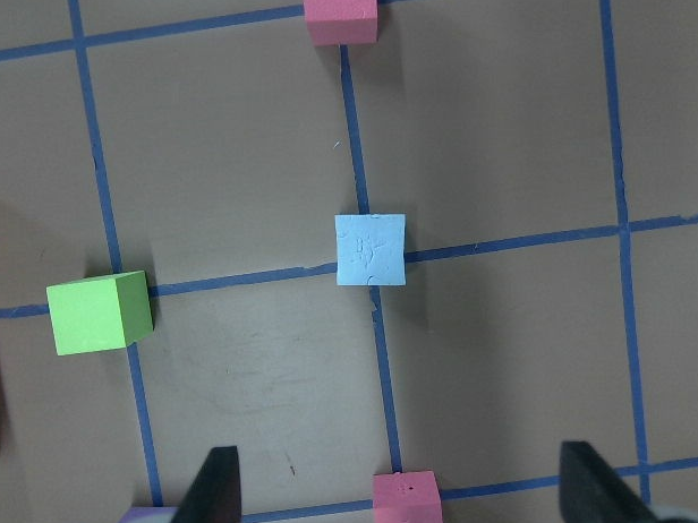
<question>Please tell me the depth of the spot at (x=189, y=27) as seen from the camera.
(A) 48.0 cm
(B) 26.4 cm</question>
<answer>A</answer>
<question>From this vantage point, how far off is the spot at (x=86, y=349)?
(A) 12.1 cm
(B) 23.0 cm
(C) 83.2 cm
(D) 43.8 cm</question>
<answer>D</answer>
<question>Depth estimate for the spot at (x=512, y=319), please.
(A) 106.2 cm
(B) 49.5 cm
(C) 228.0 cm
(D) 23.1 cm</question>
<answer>B</answer>
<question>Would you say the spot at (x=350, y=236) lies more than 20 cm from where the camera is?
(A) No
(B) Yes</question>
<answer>B</answer>
